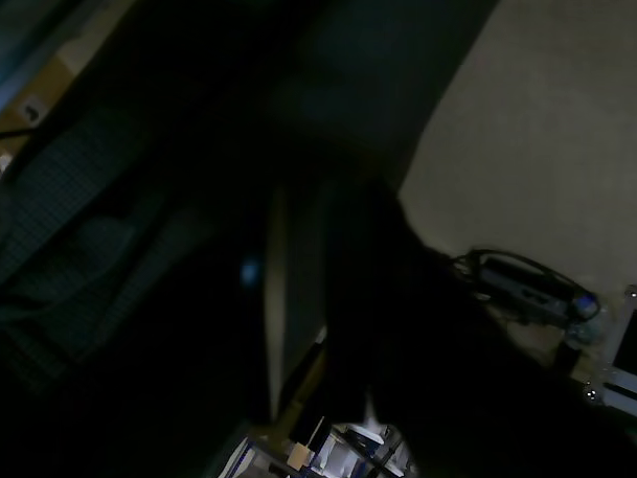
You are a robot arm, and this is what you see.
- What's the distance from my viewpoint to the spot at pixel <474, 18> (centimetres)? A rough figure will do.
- 52 centimetres
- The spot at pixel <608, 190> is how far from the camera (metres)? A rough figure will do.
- 1.37 metres
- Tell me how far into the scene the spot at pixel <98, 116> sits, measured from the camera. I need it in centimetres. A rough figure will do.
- 41 centimetres
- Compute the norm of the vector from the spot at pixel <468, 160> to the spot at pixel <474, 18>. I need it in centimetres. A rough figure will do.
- 112 centimetres
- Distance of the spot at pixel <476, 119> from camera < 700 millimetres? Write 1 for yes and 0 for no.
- 0
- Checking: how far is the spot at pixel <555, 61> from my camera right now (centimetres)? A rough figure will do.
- 114 centimetres
